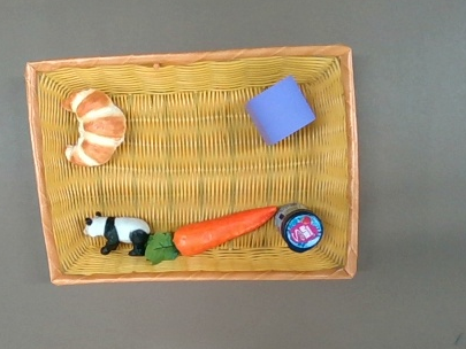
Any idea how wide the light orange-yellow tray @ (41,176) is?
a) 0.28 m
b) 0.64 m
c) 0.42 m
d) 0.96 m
a)
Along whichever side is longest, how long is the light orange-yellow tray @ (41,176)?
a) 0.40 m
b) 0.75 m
a)
